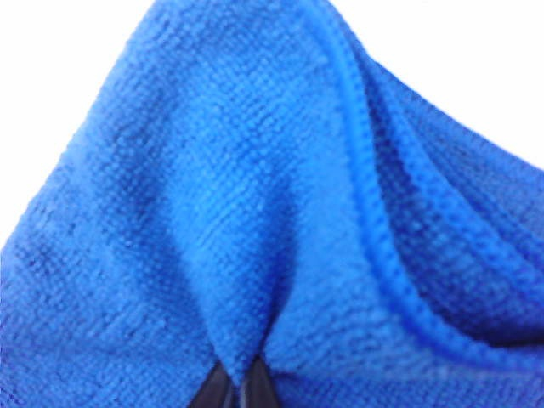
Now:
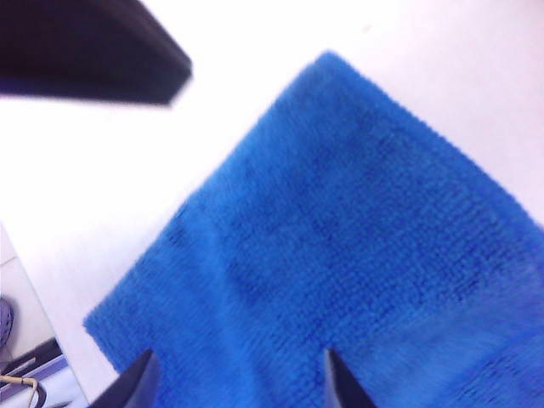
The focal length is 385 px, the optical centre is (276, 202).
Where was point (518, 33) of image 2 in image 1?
out of view
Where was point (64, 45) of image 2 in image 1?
moved
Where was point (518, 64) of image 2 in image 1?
out of view
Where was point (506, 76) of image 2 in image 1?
out of view
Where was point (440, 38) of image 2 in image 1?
out of view
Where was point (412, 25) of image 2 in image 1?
out of view
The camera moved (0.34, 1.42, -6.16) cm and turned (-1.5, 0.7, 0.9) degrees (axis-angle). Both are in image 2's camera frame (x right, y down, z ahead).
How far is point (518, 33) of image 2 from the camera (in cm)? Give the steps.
Match in image 1: out of view, so can't triangulate
Estimated depth ≈ 15.6 cm
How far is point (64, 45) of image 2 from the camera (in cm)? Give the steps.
Match in image 1: it moved, so can't triangulate
Estimated depth ≈ 6.7 cm
